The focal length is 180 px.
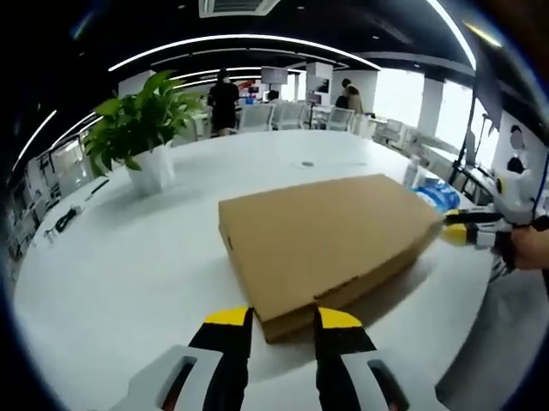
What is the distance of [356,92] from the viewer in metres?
2.477

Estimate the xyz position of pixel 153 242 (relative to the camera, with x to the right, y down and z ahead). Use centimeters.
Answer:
(-24.0, 3.9, 27.2)

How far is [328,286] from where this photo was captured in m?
0.132

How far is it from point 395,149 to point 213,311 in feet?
17.276

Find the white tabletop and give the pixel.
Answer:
(129, 282)

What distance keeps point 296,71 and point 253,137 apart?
263.89 inches

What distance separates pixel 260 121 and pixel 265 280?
232.8 cm

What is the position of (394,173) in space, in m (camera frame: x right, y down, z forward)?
(0.418, -0.183, 0.576)

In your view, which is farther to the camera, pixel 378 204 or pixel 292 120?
pixel 292 120

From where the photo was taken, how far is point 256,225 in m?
0.166

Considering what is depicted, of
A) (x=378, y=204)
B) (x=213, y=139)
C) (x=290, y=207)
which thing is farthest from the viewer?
(x=213, y=139)

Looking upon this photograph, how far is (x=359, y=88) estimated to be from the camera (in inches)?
164.46

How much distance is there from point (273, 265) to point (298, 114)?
291.9 centimetres

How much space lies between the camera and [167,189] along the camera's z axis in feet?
1.390

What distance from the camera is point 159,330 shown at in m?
0.157

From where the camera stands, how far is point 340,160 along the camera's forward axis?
0.615 metres

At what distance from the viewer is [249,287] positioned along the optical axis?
12.3 cm

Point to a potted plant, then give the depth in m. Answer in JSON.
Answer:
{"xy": [141, 128], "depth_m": 0.288}

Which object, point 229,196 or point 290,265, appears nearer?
point 290,265

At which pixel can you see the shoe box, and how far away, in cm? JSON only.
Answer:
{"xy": [330, 240], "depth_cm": 16.2}
